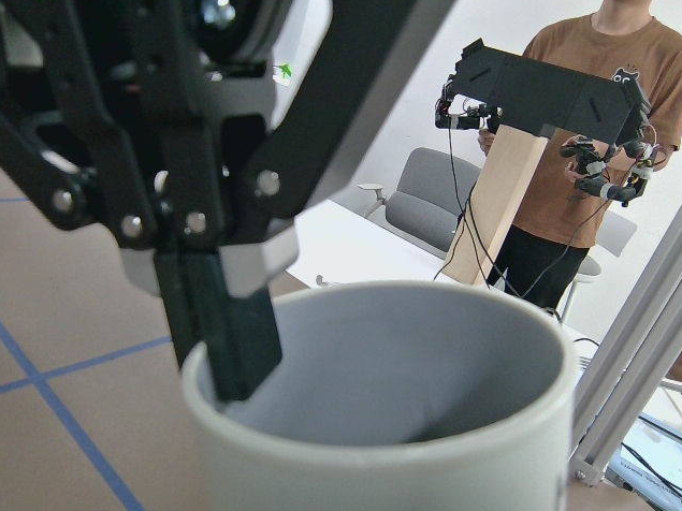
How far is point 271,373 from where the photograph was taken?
14.4cm

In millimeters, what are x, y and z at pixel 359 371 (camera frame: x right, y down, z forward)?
(6, 41, 176)

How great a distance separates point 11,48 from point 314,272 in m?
0.952

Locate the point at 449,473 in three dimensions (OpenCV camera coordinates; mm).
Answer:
(18, 36, 81)

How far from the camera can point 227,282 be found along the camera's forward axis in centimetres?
13.1

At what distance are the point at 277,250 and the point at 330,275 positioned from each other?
954 millimetres

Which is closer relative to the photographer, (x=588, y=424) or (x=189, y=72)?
(x=189, y=72)

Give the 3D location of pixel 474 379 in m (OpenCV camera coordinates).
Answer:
(0.038, 0.035, 0.140)

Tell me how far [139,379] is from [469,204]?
94.0cm

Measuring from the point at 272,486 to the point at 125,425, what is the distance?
39.1 cm

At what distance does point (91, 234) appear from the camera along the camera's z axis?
733 mm

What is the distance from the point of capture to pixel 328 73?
0.348 feet

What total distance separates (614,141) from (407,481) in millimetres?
1115

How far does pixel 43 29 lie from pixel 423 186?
7.928 feet

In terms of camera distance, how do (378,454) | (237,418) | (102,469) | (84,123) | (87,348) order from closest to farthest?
1. (378,454)
2. (84,123)
3. (237,418)
4. (102,469)
5. (87,348)

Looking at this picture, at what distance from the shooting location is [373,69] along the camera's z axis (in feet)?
0.338

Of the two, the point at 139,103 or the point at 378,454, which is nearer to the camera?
the point at 378,454

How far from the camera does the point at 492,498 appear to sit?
0.087 meters

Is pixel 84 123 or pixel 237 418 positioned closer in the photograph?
pixel 84 123

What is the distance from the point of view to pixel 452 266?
4.181ft

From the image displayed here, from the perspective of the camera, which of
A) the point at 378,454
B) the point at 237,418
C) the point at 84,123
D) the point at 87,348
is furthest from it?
the point at 87,348

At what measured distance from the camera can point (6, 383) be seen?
1.447 feet

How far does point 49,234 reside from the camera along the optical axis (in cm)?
69.8
